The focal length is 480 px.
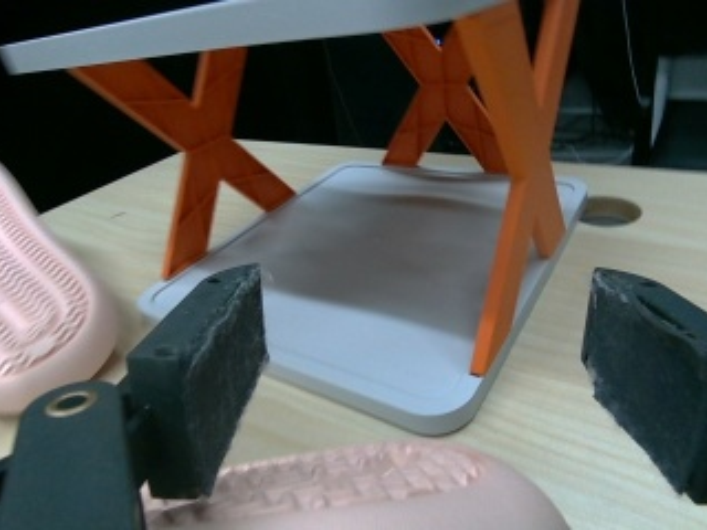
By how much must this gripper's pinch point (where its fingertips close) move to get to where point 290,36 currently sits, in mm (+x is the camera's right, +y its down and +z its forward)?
(-33, -74, 27)

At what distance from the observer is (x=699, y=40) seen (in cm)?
71.6

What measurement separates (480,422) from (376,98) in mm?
1624

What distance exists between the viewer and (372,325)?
0.863 ft

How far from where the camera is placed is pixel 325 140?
5.763 ft

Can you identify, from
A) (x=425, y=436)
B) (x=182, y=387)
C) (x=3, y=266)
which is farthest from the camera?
(x=3, y=266)

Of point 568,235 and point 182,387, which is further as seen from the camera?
point 568,235

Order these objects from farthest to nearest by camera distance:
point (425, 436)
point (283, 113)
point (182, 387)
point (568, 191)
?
point (283, 113) > point (568, 191) > point (425, 436) > point (182, 387)

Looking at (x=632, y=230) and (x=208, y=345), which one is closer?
(x=208, y=345)

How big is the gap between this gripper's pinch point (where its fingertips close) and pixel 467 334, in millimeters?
139

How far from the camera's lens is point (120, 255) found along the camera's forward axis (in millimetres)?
424

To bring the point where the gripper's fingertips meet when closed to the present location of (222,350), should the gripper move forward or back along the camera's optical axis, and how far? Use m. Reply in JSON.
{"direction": "back", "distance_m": 0.031}

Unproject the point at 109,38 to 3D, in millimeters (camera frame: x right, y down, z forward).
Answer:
(-95, -88, 191)

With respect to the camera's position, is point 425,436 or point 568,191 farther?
point 568,191

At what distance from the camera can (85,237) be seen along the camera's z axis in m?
0.47

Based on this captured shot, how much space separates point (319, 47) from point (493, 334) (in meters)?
1.61

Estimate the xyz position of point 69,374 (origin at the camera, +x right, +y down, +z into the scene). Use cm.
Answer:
(-15.5, 6.0, 26.9)

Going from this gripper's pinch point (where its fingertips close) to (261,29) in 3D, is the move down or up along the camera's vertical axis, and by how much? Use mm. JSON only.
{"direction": "up", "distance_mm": 79}

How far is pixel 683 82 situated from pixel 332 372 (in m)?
1.84

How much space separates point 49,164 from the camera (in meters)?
1.02

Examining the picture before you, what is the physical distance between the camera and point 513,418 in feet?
0.69

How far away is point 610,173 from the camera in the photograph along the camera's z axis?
1.288 feet

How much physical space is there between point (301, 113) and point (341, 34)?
5.195 feet

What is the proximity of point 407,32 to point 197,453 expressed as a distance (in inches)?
14.94

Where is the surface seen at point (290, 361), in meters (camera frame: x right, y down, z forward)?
(-0.032, 0.050, 0.250)

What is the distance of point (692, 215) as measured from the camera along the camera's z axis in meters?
0.32

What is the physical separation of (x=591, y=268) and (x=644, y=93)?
2.508ft
